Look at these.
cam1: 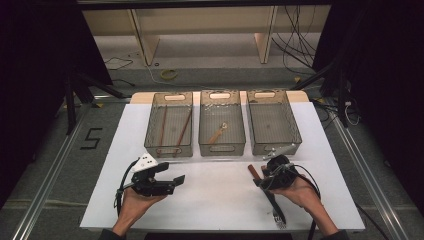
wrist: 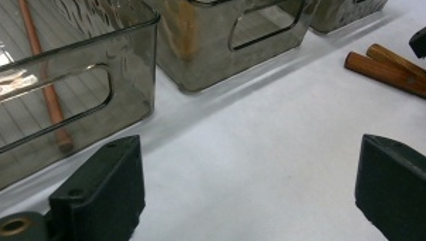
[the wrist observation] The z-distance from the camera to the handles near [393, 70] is 29.0 cm.
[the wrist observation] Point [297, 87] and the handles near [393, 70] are 10.3 cm apart.
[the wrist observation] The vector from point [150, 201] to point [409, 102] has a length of 25.5 cm.
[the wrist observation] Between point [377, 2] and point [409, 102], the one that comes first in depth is point [409, 102].
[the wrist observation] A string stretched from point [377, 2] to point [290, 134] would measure 25.3 cm.
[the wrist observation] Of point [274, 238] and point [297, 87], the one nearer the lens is point [274, 238].
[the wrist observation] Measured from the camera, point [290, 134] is 23.3 cm away.
